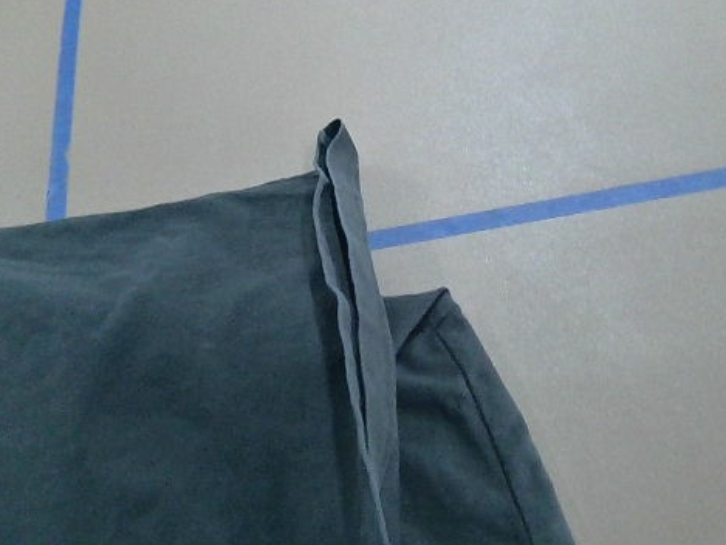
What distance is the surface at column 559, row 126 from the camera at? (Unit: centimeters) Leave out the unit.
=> 34.8
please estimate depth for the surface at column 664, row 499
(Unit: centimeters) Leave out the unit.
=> 25.1
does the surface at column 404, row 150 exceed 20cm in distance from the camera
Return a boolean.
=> true
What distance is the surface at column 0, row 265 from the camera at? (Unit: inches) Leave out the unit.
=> 13.0
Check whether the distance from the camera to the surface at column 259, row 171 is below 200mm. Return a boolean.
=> false
